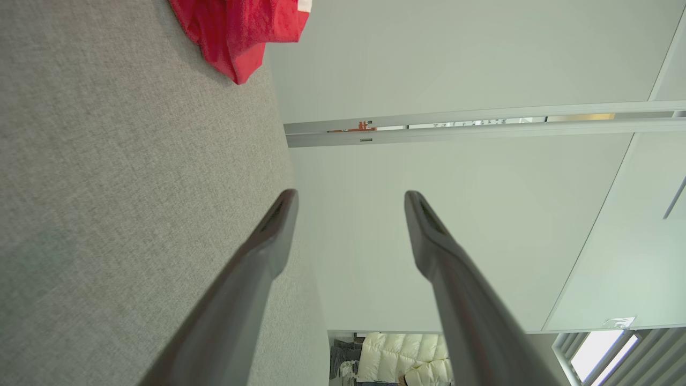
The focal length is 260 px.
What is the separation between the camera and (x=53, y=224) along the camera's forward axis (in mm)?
111

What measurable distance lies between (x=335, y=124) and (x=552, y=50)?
55.9cm

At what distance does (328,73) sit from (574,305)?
4.186ft

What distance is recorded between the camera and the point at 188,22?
18.7 cm

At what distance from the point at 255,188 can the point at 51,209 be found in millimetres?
180

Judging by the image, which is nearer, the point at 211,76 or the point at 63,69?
the point at 63,69

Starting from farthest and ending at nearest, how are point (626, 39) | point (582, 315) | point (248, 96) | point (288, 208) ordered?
point (582, 315) → point (626, 39) → point (248, 96) → point (288, 208)

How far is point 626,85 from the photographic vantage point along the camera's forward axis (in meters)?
0.619

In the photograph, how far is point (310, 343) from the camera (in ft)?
1.555

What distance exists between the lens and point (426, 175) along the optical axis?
0.799 meters

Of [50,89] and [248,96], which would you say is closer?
[50,89]

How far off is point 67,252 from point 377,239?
0.873m

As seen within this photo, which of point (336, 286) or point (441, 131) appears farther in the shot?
point (336, 286)

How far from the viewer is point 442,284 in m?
0.073

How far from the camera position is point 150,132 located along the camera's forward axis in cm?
15.9

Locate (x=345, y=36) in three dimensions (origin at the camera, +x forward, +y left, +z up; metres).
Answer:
(0.637, -0.006, 0.361)

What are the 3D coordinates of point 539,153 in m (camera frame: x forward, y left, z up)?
(0.731, -0.555, 0.089)

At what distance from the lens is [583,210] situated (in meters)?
0.801

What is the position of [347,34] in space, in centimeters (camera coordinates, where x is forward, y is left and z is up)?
(63.4, -1.1, 36.5)

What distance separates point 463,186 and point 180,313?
795mm

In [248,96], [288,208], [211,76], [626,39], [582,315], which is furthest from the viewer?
[582,315]

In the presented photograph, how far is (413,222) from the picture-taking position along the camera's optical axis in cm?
9.5

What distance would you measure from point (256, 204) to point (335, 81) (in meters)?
0.509
